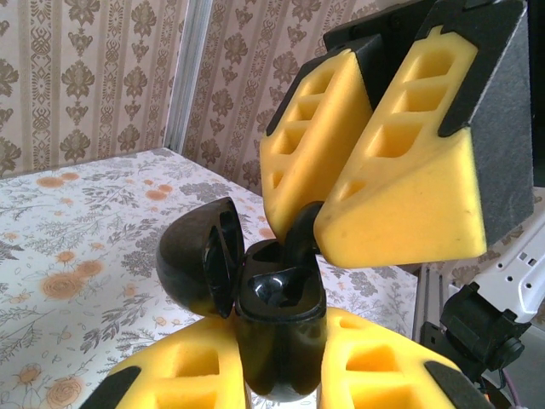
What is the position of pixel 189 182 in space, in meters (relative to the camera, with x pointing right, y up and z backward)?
(-0.197, 0.051, -0.759)

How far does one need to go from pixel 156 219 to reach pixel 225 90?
415mm

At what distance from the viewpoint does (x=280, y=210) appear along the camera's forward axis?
0.092 m

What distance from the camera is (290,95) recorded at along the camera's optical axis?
0.121 m

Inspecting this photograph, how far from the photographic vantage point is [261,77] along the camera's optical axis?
0.794 metres

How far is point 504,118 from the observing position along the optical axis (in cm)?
7.4

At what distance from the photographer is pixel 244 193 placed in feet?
2.624

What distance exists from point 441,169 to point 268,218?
45 millimetres

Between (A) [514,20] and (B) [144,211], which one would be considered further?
(B) [144,211]

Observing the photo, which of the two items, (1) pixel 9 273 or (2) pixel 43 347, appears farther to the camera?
(1) pixel 9 273

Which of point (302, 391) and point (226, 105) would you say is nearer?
point (302, 391)

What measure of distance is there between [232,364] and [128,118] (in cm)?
83.3

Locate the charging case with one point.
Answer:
[277,299]

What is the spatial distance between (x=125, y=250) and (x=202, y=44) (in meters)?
0.580

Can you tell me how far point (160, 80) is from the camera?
820mm

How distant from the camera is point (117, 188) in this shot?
64.2 cm

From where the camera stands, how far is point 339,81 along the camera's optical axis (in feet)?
0.341

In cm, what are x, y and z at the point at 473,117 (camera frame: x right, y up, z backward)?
(4.0, 1.8, -6.6)
